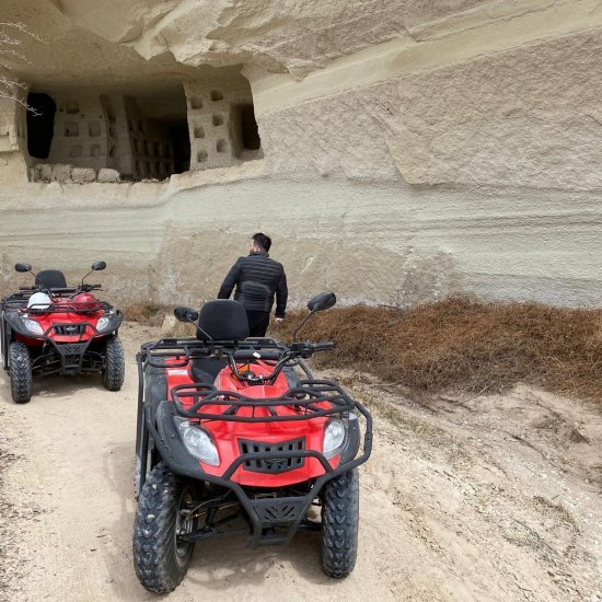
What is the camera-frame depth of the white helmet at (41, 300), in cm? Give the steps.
Edge pixels: (27, 302), (52, 302)
Physical size across the view ≈ 22.6 cm
Size in pixels = 52 - 27 = 25 px
Focal length ≈ 590 px
Distance from the camera = focal length · physical size / size in pixels = 590 · 22.6 / 25 = 533.4 cm
